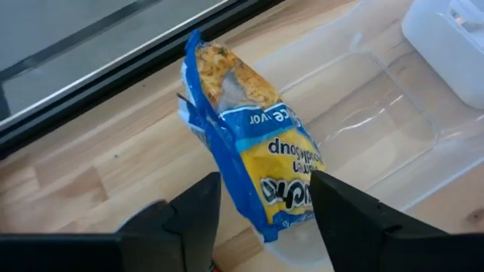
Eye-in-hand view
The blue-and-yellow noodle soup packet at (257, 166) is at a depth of 0.12m.
